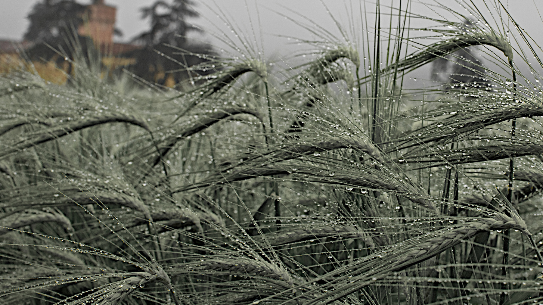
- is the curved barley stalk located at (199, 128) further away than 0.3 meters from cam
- yep
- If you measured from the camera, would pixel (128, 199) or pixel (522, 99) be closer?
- pixel (522, 99)
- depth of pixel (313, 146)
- about 0.494 meters
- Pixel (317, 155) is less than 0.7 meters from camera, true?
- yep
